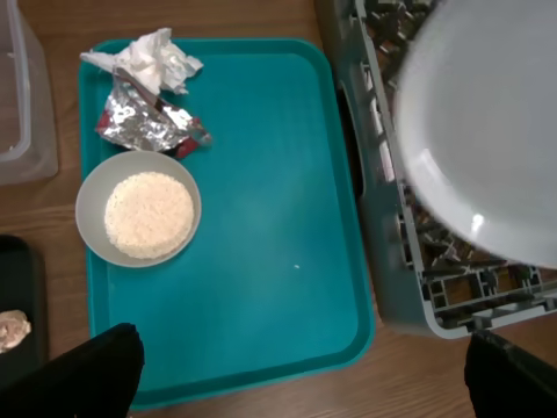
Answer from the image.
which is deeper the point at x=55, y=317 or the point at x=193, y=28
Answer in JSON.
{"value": "point at x=193, y=28"}
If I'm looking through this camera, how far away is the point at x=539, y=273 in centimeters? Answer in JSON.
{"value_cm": 47.6}
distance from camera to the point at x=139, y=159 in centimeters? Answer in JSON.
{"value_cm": 40.9}
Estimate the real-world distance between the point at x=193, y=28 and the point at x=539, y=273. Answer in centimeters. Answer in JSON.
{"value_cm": 55.7}
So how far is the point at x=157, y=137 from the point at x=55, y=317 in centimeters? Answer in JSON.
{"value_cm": 21.6}
